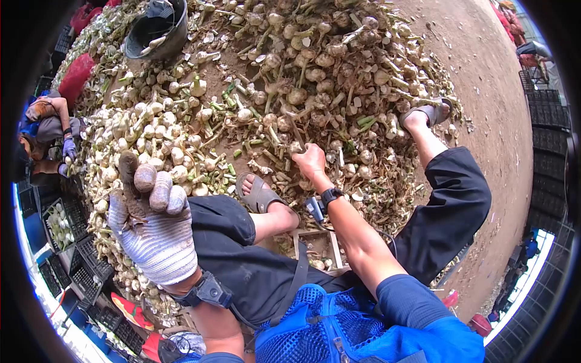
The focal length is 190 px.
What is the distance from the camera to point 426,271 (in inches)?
11.08

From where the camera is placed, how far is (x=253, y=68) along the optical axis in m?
0.578

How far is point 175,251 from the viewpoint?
0.158 m

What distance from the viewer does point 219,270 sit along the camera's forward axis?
24.4cm

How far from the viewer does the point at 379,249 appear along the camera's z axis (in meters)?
0.308

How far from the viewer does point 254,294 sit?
286 millimetres

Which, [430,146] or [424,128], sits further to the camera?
[424,128]

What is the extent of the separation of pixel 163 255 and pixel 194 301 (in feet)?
0.297

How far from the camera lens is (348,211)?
39.6cm

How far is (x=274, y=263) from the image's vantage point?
1.116 feet

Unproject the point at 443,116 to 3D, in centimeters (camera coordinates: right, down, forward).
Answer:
(59.1, -26.4, 54.3)

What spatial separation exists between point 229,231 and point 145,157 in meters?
0.467

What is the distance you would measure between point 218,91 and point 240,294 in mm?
652

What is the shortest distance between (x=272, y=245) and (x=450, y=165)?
68.9 centimetres

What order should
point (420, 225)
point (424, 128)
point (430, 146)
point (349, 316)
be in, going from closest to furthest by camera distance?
1. point (349, 316)
2. point (420, 225)
3. point (430, 146)
4. point (424, 128)

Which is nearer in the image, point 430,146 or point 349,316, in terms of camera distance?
point 349,316

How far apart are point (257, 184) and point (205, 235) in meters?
0.382

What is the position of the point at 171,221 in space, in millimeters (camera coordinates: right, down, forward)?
(-141, 45, 168)

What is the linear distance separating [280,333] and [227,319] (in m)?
0.098

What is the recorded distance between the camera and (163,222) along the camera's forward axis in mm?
161

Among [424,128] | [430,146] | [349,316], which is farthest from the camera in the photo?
[424,128]

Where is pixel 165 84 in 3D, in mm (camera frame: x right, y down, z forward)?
(-522, -381, 517)

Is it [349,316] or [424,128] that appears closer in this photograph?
[349,316]
